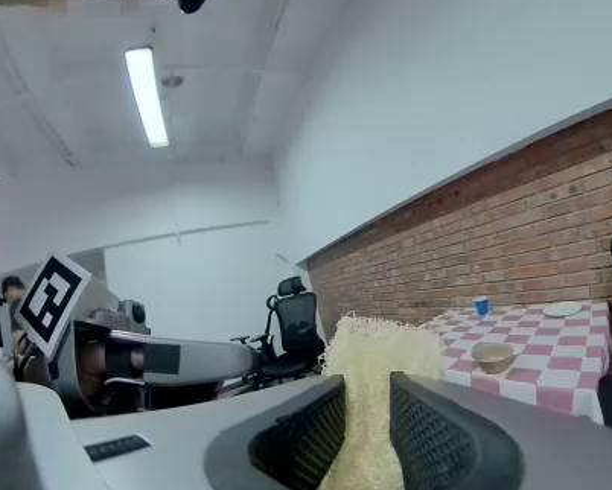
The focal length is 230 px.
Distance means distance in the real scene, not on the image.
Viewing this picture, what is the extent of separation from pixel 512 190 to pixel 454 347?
0.760 meters

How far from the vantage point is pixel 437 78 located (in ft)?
2.996

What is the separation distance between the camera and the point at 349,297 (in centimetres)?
239.6

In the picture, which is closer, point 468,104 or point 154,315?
point 468,104

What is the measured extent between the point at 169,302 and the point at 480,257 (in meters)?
3.443

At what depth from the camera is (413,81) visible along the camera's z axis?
106.2 centimetres

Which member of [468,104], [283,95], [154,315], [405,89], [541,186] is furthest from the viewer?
[154,315]

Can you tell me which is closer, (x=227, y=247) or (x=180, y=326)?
(x=180, y=326)

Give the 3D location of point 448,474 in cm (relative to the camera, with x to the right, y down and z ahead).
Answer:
(3.9, 7.1, 4.2)

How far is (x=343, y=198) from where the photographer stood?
193.7cm

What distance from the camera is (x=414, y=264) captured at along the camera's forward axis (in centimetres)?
143.5

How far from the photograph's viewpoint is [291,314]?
2.511 meters

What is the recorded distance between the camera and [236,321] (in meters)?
3.149

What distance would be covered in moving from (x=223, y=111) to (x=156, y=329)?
110.75 inches

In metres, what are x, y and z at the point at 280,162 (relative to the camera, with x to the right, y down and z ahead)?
(-0.395, -1.219, 3.425)

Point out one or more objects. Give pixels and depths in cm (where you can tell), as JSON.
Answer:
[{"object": "scrubber", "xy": [367, 425], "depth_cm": 9.5}, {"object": "bowl", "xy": [494, 358]}]

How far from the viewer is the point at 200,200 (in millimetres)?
3392

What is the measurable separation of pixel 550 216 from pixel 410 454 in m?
1.120
